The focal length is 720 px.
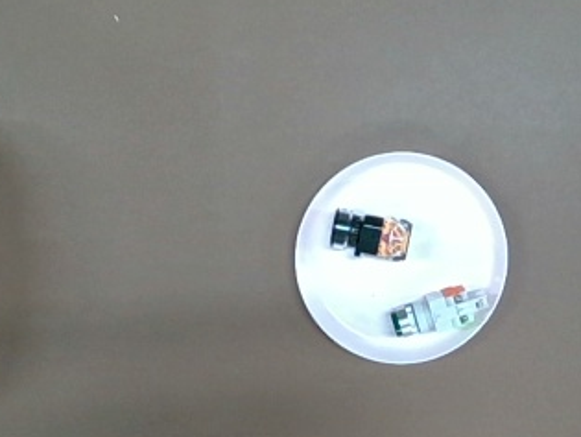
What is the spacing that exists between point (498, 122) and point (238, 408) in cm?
34.8

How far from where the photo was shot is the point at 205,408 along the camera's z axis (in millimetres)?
660

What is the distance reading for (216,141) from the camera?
648 millimetres

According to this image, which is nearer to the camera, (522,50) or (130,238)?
(522,50)

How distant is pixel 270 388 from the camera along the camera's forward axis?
25.65 inches

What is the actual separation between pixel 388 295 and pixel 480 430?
0.15m

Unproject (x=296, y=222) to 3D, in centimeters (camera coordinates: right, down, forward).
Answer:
(0.6, 0.4, 64.3)

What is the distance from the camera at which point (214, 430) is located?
2.163ft

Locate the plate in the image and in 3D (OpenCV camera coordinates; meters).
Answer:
(403, 192), at (0.099, -0.022, 0.626)

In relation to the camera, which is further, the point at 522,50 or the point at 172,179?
the point at 172,179

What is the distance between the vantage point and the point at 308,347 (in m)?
0.65

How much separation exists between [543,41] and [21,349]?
0.54 metres

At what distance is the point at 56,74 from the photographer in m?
0.66

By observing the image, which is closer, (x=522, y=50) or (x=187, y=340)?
(x=522, y=50)

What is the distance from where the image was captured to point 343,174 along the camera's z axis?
623mm

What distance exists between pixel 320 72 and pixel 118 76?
0.17 m

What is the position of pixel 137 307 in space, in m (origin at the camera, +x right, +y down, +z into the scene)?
(-0.139, 0.082, 0.663)

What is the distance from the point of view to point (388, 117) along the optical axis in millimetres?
630
